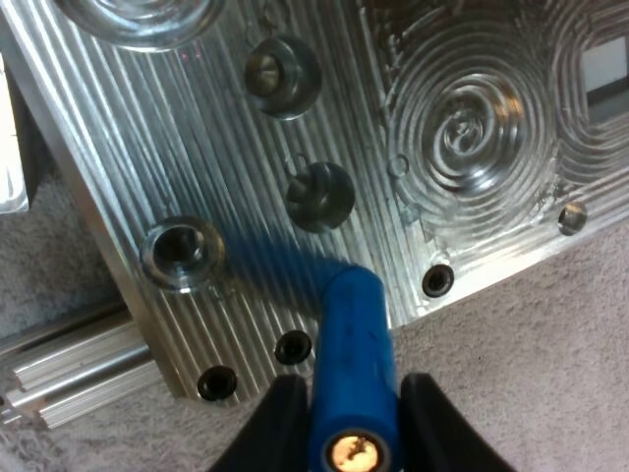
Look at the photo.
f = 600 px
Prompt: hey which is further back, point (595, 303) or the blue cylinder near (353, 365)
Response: point (595, 303)

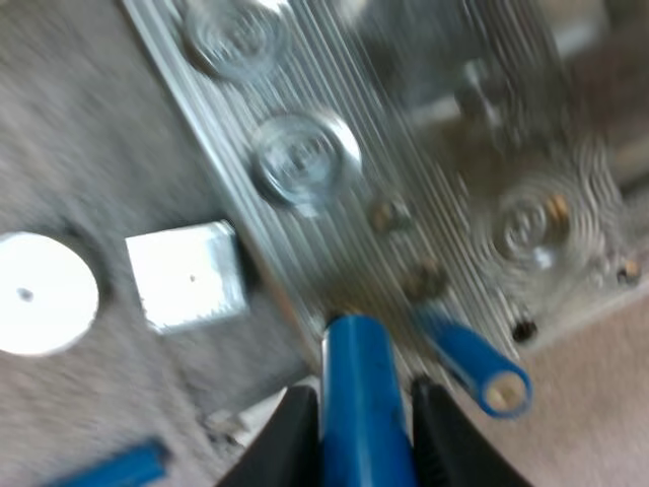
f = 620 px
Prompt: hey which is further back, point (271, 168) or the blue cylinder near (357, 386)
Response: point (271, 168)

